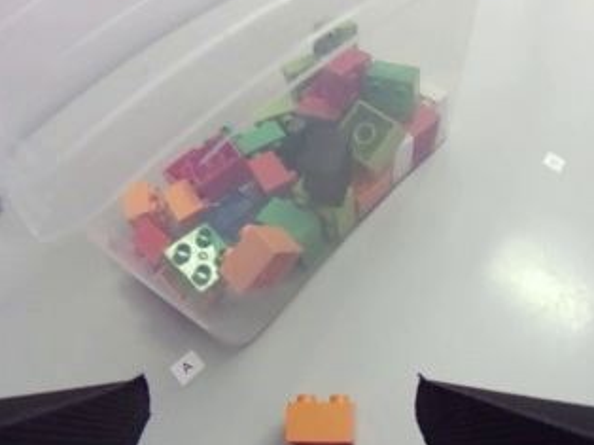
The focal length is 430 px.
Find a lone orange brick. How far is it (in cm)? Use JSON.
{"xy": [322, 421], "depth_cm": 18.7}
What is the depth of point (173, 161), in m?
0.118
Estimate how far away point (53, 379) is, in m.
0.262
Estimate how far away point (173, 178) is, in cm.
12.4
